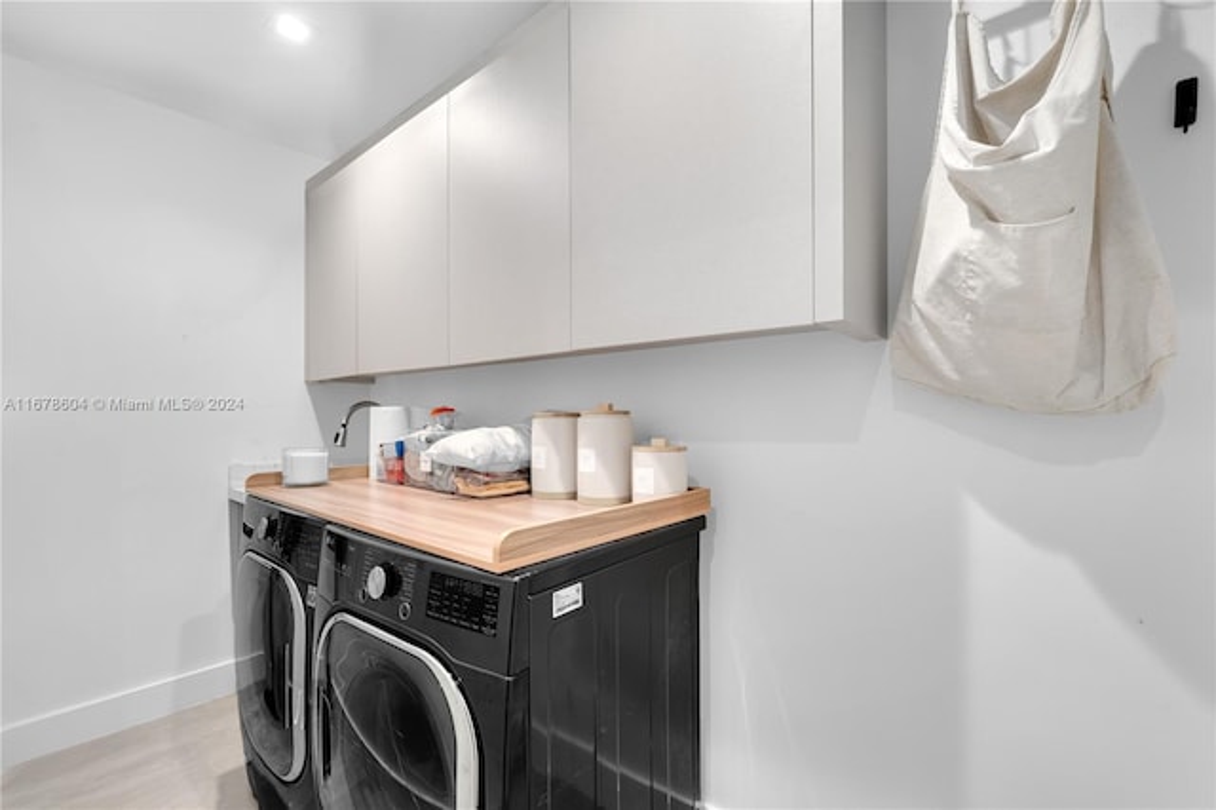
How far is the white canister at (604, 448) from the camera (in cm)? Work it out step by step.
Endpoints: (605, 404), (605, 505)
Real size ≈ 24.5 cm
Size in pixels = 505 - 404 = 101 px
Focal length ≈ 550 px
Depth = focal length · real size / size in pixels = 550 · 24.5 / 101 = 133.4 cm
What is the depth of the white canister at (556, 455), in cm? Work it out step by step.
Endpoints: (553, 411), (552, 498)
Real size ≈ 23.0 cm
Size in pixels = √((553 - 552)² + (498 - 411)²) = 87 px
Depth = focal length · real size / size in pixels = 550 · 23.0 / 87 = 145.4 cm
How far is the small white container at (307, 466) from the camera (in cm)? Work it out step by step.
Endpoints: (281, 466), (328, 466)
Real size ≈ 16.0 cm
Size in pixels = 328 - 281 = 47 px
Depth = focal length · real size / size in pixels = 550 · 16.0 / 47 = 187.2 cm
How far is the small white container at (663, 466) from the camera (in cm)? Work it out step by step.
Endpoints: (659, 437), (659, 498)
Real size ≈ 14.5 cm
Size in pixels = 498 - 437 = 61 px
Depth = focal length · real size / size in pixels = 550 · 14.5 / 61 = 130.7 cm
